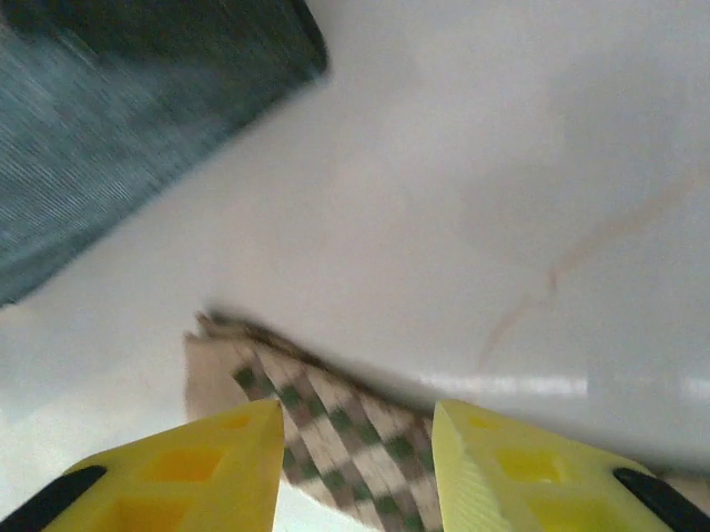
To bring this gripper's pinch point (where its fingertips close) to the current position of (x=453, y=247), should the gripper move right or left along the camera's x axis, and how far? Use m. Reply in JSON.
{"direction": "right", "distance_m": 0.034}

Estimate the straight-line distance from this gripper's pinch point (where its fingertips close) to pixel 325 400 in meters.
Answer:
0.106

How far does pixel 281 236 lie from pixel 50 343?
0.239 m

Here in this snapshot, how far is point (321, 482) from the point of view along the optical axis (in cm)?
21.5

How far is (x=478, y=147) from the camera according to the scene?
14.1cm

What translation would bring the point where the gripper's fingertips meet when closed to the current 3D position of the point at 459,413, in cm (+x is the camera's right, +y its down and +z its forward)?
(1.9, -0.6, -1.2)

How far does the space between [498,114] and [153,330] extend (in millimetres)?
217

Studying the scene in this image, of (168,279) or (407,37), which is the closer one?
(407,37)

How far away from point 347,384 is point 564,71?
142 mm

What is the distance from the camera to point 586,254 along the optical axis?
0.447 ft

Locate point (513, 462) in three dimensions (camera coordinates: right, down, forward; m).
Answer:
(0.026, 0.032, 0.071)

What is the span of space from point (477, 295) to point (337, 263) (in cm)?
5.7

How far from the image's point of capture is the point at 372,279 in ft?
0.574

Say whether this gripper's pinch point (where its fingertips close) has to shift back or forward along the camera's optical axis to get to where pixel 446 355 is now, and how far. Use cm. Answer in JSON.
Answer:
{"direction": "forward", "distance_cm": 7.6}

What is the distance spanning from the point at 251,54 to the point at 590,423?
0.555 feet

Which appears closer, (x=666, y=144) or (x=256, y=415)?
(x=256, y=415)

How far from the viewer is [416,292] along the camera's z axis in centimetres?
16.8

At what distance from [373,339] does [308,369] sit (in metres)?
0.035

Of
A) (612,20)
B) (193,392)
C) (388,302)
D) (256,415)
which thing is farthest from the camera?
(193,392)

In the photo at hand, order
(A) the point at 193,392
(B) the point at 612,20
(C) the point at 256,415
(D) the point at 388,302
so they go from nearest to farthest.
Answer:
(C) the point at 256,415
(B) the point at 612,20
(D) the point at 388,302
(A) the point at 193,392

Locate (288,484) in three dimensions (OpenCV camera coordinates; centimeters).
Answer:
(-3.4, 11.5, 22.8)

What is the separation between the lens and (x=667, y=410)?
14.0 cm

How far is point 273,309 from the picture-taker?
20.4cm

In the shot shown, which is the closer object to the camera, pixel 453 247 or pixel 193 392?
pixel 453 247

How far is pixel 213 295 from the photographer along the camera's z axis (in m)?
0.220

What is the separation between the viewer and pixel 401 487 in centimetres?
19.1

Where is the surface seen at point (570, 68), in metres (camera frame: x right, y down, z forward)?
(0.062, -0.056, 0.123)
